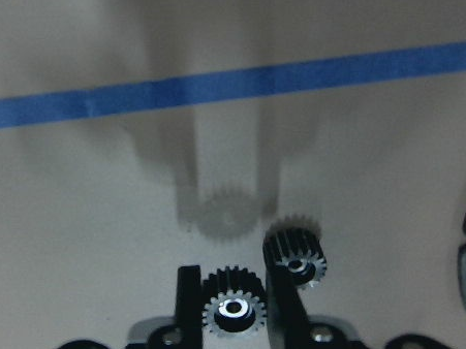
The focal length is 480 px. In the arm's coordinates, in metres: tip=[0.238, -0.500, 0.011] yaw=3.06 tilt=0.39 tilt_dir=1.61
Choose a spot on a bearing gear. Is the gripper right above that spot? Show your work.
Bearing gear: at (236, 313)
Where the gripper would land: (232, 288)
Offset right in the image ≈ 0.002 m
Offset up in the image ≈ -0.010 m
Image right, in the arm's axes = (cos(yaw), sin(yaw)) = (cos(3.06), sin(3.06)) = (-0.997, 0.082)
Image up, in the arm's axes = (-sin(yaw), cos(yaw)) = (-0.082, -0.997)
Move = offset right × image right + offset up × image up = 0.002 × (-0.997, 0.082) + (-0.010) × (-0.082, -0.997) = (-0.001, 0.010) m
New position = tip + move = (0.238, -0.500) + (-0.001, 0.010) = (0.237, -0.490) m
Length of the move = √((-0.001)² + 0.010²) = 0.010 m
Lined up (within 0.02 m)? 0.010 < 0.02, so yes
